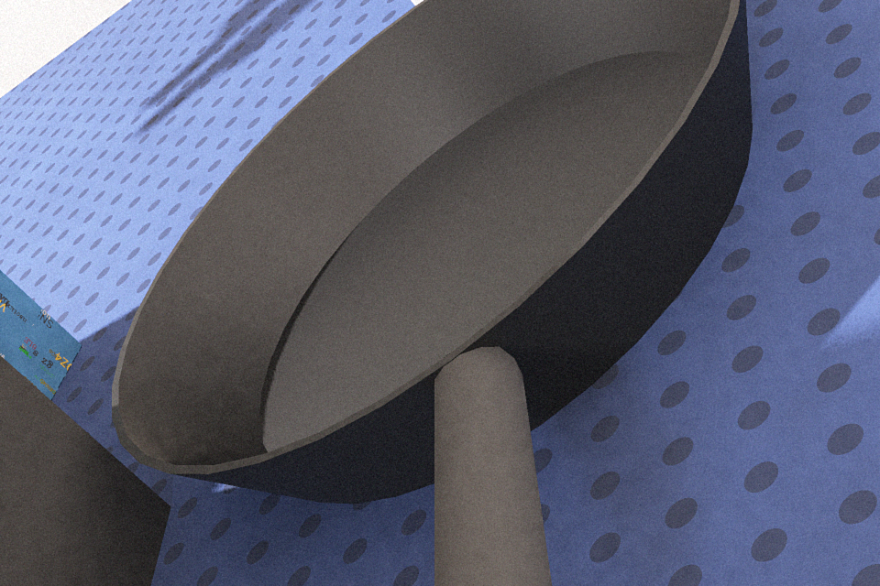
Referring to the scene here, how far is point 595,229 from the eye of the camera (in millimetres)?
369

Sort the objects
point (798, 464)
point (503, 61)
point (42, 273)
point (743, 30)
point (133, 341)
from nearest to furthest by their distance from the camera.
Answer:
1. point (798, 464)
2. point (743, 30)
3. point (133, 341)
4. point (503, 61)
5. point (42, 273)

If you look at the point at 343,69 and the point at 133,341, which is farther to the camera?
the point at 343,69

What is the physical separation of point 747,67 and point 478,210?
0.119 m

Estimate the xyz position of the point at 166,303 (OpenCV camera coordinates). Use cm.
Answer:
(-9.5, 0.4, 53.7)

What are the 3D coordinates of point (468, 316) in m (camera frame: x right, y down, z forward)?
(0.009, 0.007, 0.468)

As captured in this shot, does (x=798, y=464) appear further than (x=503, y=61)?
No

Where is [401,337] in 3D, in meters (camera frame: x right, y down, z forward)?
(-0.012, 0.014, 0.487)

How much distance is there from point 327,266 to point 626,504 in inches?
8.87

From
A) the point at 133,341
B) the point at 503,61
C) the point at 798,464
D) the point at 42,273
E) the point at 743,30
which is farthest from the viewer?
the point at 42,273

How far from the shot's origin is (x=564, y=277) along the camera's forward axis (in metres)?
0.370

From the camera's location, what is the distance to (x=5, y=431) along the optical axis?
46.6cm

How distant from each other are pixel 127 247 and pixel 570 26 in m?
0.291

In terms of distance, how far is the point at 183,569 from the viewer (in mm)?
480

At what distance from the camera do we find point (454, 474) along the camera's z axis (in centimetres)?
31.2

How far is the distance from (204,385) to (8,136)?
2.111 feet

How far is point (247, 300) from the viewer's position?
551 mm

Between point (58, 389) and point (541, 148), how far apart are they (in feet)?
0.867

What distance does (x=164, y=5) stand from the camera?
1074 mm

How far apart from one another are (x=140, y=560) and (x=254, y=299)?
108 mm

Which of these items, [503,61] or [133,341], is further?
[503,61]

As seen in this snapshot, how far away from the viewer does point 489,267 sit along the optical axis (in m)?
0.482

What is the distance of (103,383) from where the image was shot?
638 mm
